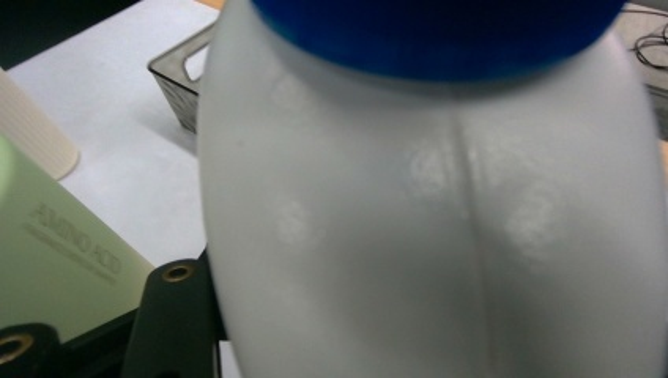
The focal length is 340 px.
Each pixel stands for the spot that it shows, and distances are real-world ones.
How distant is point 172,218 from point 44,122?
0.152 metres

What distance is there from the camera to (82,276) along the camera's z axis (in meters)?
0.146

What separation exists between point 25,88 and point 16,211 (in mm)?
420

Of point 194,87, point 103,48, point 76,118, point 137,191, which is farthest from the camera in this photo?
point 103,48

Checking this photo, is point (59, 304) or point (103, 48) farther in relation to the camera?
point (103, 48)

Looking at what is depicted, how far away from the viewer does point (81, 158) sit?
0.352m

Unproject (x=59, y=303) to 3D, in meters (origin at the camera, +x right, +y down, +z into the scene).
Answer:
(-0.105, 0.044, 0.130)

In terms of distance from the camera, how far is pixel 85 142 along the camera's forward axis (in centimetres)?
36.4

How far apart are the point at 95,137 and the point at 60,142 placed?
0.036 meters

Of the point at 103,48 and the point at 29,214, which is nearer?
the point at 29,214

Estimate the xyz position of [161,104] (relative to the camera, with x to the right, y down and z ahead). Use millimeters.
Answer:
(-199, -97, 395)

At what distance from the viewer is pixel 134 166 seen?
345 mm

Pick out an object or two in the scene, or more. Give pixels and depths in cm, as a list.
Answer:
- green bottle (55, 260): 13.2 cm

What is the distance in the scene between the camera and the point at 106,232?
16.7 cm

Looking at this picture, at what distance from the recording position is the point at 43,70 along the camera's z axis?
1.423ft

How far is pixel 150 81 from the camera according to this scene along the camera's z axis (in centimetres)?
42.1

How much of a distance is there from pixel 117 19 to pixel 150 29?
0.063 metres

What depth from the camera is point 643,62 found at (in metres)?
1.448
